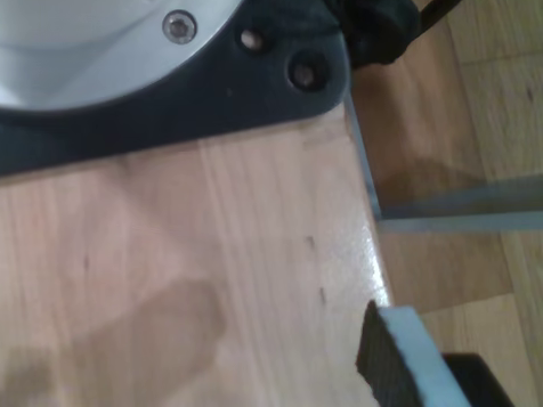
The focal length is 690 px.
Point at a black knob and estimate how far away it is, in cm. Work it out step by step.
Position in the image: (375, 19)
Edge pixels: (344, 27), (417, 11)
Span in the image = sqrt((417 - 344)^2 + (27 - 11)^2) = 75 px
Real span ≈ 2.0 cm
Depth = focal length * real span / span in the image = 690 * 2.0 / 75 = 18.4 cm
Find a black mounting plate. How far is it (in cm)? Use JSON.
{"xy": [259, 88], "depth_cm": 18.8}
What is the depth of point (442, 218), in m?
0.554
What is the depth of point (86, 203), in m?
0.182
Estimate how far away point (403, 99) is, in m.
1.053
